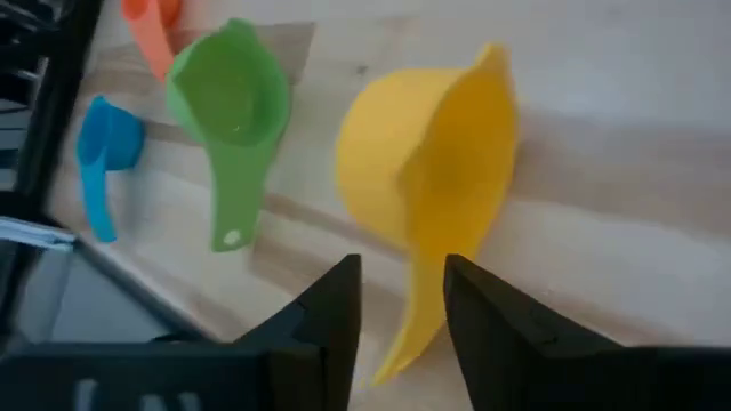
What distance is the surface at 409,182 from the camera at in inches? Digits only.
4.4
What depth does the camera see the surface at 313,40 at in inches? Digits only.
10.0
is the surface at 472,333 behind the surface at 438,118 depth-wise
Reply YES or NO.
NO
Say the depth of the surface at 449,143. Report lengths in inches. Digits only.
4.9
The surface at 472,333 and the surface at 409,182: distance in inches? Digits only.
1.9
